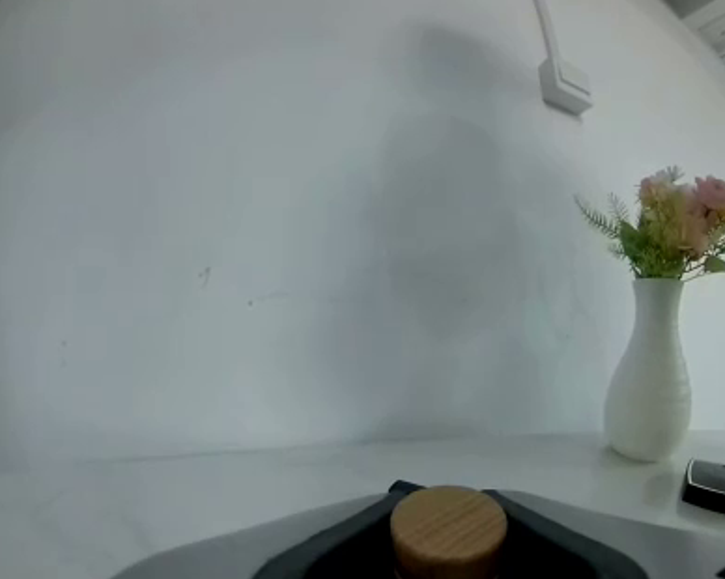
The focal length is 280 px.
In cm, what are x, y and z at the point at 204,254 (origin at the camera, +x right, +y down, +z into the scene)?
(-18.4, -4.5, 33.2)

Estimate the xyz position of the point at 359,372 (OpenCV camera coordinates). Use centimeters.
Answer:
(-0.5, 9.7, 32.5)

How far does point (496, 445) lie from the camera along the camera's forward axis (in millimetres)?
262

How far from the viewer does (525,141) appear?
14.85 inches

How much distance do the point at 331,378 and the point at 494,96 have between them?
47.1cm

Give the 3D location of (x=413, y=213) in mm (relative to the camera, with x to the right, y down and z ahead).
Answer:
(61, -95, 351)

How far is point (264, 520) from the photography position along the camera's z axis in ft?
0.58

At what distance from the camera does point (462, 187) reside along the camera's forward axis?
0.36m

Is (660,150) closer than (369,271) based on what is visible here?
No

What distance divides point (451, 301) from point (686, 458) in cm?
34.6

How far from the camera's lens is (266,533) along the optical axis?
0.15m

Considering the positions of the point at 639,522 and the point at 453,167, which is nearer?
the point at 639,522

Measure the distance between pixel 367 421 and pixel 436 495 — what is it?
26.4 centimetres

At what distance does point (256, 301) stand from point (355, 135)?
23.5 cm

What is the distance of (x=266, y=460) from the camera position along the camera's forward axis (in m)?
0.28

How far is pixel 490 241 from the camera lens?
1.160 ft

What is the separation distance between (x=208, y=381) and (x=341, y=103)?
0.38 m

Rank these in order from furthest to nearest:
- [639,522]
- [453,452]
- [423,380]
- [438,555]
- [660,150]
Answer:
1. [660,150]
2. [423,380]
3. [453,452]
4. [639,522]
5. [438,555]

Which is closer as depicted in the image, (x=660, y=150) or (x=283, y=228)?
(x=283, y=228)

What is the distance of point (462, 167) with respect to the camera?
36.3 centimetres

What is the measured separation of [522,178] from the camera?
0.37 meters

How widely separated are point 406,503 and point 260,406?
0.936ft

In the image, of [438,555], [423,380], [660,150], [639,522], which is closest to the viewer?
[438,555]
